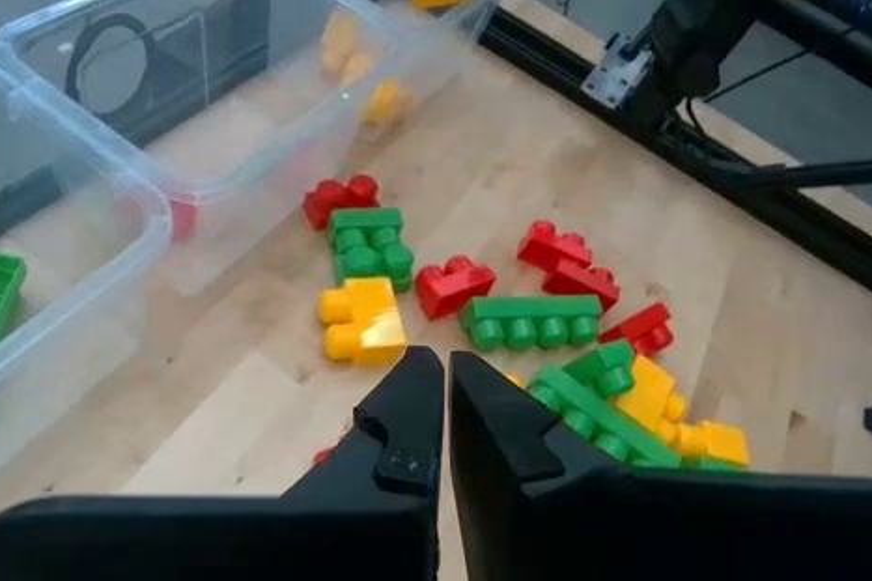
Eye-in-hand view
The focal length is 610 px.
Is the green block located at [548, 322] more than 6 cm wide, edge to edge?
no

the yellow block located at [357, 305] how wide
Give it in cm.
5.6 cm

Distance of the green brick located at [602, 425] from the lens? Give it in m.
0.464 m

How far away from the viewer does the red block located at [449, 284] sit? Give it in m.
0.504 m

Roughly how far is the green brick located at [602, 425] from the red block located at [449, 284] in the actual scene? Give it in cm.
16.1 cm

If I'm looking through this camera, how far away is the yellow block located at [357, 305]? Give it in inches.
18.7 in

